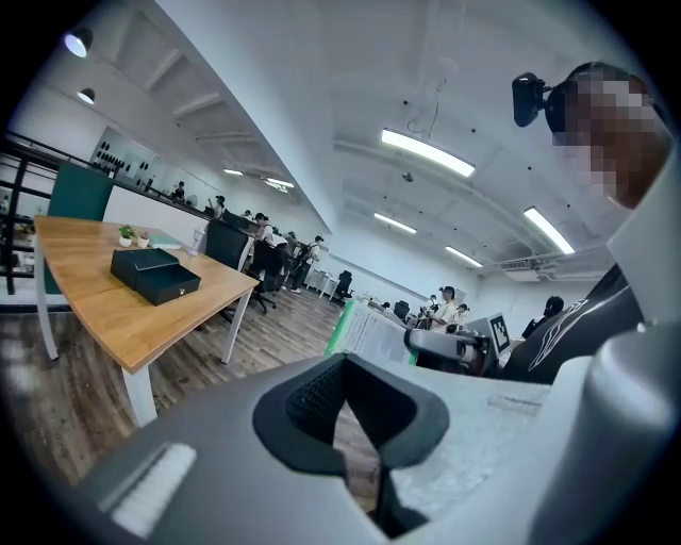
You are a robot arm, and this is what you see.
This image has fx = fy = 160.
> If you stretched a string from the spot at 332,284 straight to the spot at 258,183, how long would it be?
4.64 m
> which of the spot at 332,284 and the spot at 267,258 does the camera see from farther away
The spot at 332,284
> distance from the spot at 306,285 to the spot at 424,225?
4.22 m
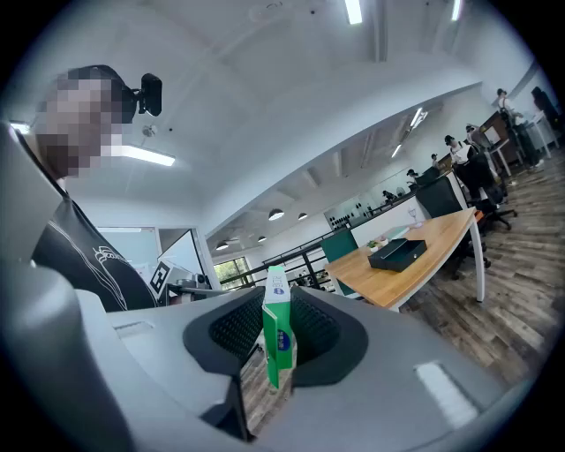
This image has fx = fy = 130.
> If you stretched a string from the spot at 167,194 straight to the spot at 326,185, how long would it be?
6.47 m
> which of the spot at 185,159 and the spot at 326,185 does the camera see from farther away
The spot at 326,185
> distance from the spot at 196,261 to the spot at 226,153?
2.43 m
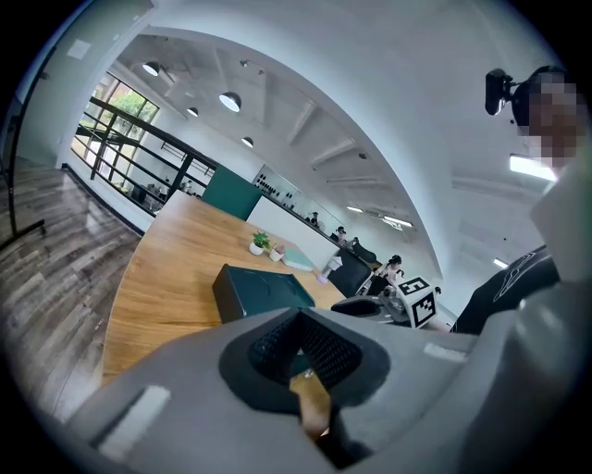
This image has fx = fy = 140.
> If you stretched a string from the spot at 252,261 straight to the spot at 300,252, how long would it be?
0.70 m
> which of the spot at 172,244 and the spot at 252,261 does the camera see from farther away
The spot at 252,261
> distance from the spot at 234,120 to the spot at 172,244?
6.57 m
